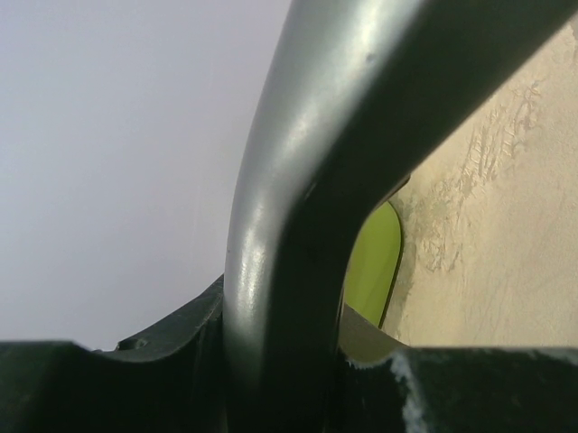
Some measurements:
- The surface at (x=69, y=242) is it farther from camera than the surface at (x=551, y=282)?
- yep
- The surface at (x=283, y=388) — depth, in centimetres? Round it.
- Somewhere near 7 cm.
- So which is further, the surface at (x=137, y=254) or the surface at (x=503, y=164)?
- the surface at (x=137, y=254)
- Please tell me the depth of the surface at (x=226, y=87) as seen from the camera. I need it in centimetres. Round it.
- It's roughly 59 cm from the lens.
- How far into the scene is the surface at (x=74, y=184), counting from the camera, in centimetres? Round it.
- It's 57 cm away.
- what's the real distance the surface at (x=69, y=242) to the surface at (x=551, y=282)
I need it in centimetres. Round it.
- 65 cm or so.
